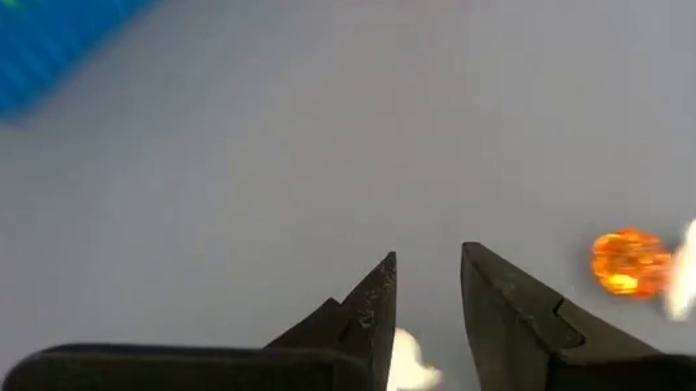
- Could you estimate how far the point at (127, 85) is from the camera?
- The camera sees the point at (127, 85) at a depth of 6.4 inches.
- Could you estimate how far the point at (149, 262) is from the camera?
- The camera sees the point at (149, 262) at a depth of 5.6 inches.
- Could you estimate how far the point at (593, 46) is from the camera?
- The camera sees the point at (593, 46) at a depth of 7.1 inches.
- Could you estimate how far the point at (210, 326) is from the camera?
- The camera sees the point at (210, 326) at a depth of 5.3 inches.
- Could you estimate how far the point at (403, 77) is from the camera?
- The camera sees the point at (403, 77) at a depth of 6.7 inches.
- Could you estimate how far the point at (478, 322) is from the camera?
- The camera sees the point at (478, 322) at a depth of 3.3 inches.
